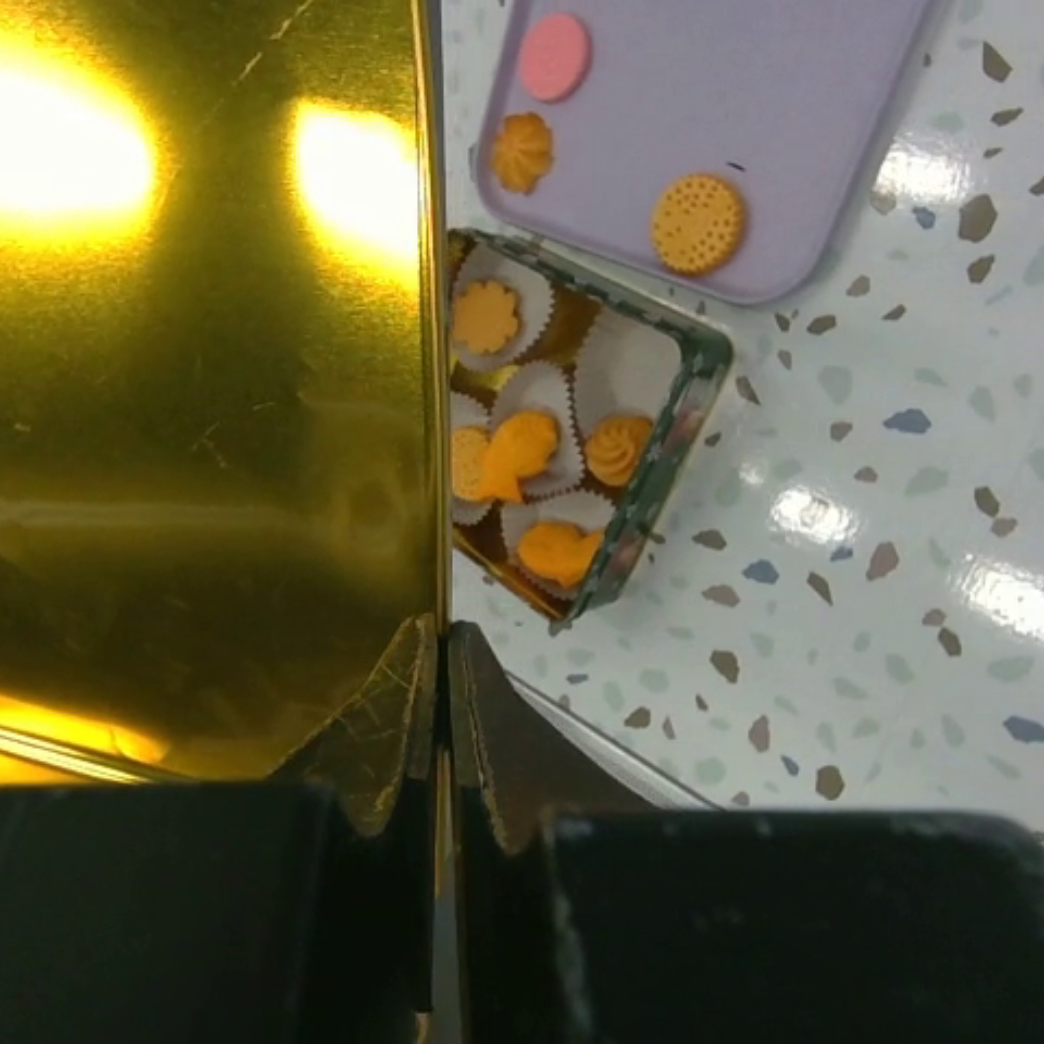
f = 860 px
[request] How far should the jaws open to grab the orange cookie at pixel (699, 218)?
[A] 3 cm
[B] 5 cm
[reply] B
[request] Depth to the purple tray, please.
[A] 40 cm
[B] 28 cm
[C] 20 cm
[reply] A
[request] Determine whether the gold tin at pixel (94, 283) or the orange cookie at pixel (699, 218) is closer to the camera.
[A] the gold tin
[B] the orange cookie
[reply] A
